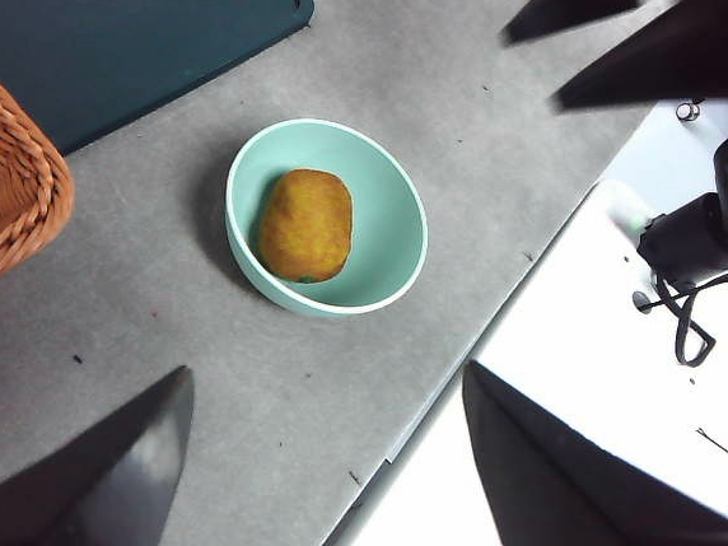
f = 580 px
**Question:** Which of these is tinier in real life, the yellow-brown fruit or the bowl @ column 390, row 231?
**Answer:** The yellow-brown fruit.

**Question:** Toward the yellow-brown fruit @ column 304, row 234, how far does the bowl @ column 390, row 231 need to go in each camera direction: left/right, up/down, forward/back? [centimetres]
**Answer:** 5.1 centimetres to the left / 0.3 centimetres down / 4.3 centimetres back.

